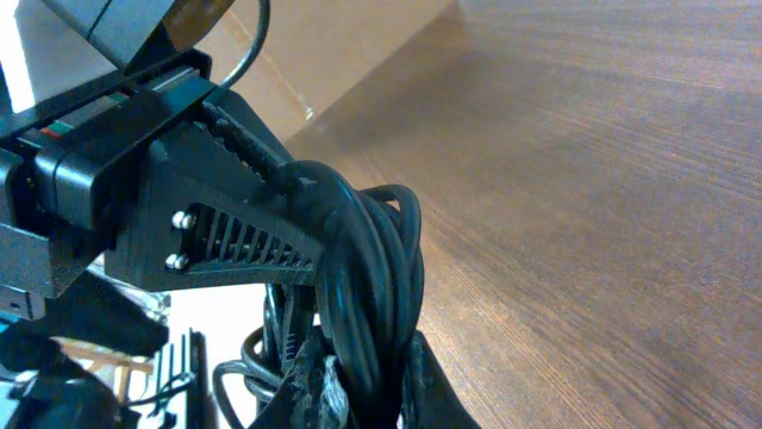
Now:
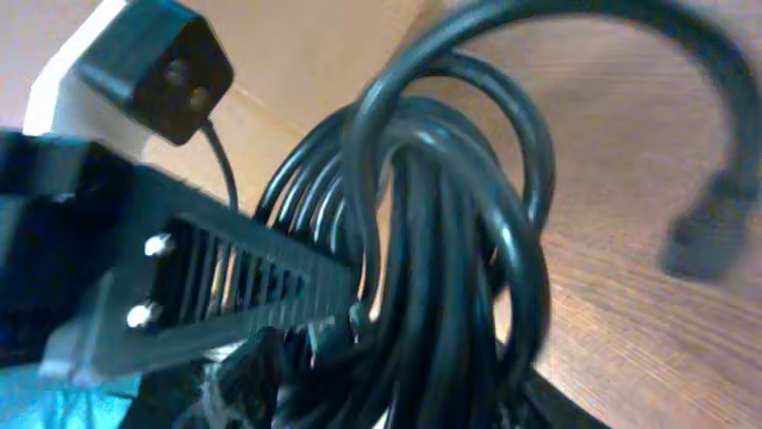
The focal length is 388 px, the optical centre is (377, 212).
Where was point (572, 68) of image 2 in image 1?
[566, 117]
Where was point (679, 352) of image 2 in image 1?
[591, 385]
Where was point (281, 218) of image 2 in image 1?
moved
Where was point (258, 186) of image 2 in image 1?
hidden
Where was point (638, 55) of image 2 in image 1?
[626, 125]
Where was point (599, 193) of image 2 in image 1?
[561, 234]
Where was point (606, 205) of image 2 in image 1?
[564, 246]
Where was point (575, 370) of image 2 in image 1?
[500, 381]
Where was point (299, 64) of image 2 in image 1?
[308, 23]
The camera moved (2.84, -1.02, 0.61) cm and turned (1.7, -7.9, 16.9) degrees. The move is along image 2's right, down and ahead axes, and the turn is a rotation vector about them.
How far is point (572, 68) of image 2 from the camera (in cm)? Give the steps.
Match in image 1: (566, 117)
Lens distortion: small
Corrected for the turn = (566, 117) rotated by (-1.7, 7.9, -16.9) degrees = (597, 60)
Parallax in x = 597 - 572 = 25 px
Pixels from centre = 597 - 377 = 220 px
Depth = (focal length * move right - pixels from centre * move ahead) / parallax = (388 * 2.84 - 220 * 0.61) / 25 = (1101.92 - 134.2) / 25 = 967.72 / 25 = 38.7 cm
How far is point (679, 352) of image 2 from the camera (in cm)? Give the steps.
Match in image 1: (591, 385)
Lens distortion: small
Corrected for the turn = (591, 385) rotated by (-1.7, 7.9, -16.9) degrees = (719, 331)
Parallax in x = 719 - 679 = 40 px
Pixels from centre = 719 - 377 = 342 px
Depth = (focal length * move right - pixels from centre * move ahead) / parallax = (388 * 2.84 - 342 * 0.61) / 40 = (1101.92 - 208.62) / 40 = 893.3 / 40 = 22.3 cm
